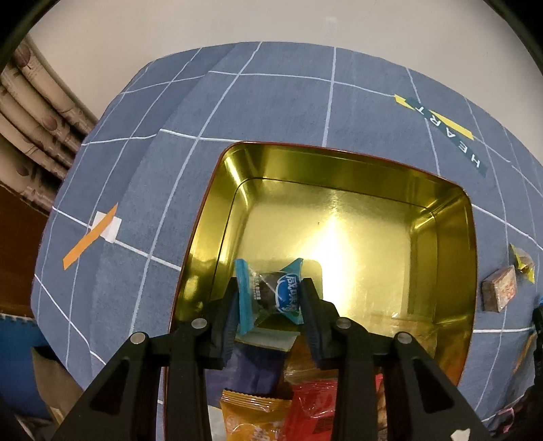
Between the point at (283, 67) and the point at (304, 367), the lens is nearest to the point at (304, 367).
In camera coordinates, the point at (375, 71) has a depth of 0.21 meters.
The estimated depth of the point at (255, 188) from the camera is 0.16 meters.
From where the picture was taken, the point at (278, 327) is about 0.12 meters away.
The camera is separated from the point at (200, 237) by 0.11 meters.
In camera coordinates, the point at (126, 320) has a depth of 0.14 meters.
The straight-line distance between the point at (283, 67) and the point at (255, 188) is 0.20 meters.
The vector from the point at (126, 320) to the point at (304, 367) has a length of 0.15 meters.
